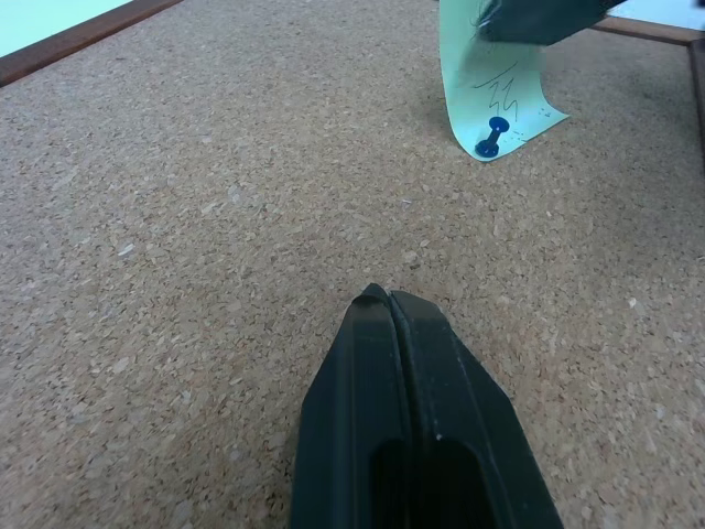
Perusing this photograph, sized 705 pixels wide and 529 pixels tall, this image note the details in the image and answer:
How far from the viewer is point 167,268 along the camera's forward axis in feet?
0.379

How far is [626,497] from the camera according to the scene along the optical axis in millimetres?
83

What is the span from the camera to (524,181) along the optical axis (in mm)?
144

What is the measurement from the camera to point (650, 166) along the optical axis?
0.496 feet

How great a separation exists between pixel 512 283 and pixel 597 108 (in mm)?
108

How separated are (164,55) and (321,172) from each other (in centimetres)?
11.1

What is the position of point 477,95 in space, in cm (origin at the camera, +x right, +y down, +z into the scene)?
(4.4, -6.2, 15.4)

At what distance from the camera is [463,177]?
14.4 centimetres

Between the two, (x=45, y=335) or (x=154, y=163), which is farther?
(x=154, y=163)

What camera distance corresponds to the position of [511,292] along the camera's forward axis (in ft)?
0.374

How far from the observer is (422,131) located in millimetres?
160

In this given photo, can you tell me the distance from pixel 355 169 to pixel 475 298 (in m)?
0.060

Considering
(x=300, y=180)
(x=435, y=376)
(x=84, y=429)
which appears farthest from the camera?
(x=300, y=180)

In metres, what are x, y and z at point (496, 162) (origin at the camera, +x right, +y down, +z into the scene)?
(0.049, -0.036, 0.150)

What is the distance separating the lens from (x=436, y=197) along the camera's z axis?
0.137m

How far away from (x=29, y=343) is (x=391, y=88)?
0.153 metres

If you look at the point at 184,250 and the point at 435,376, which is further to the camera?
the point at 184,250

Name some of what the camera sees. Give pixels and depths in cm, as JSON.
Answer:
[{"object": "green note", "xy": [485, 83], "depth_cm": 15.3}]
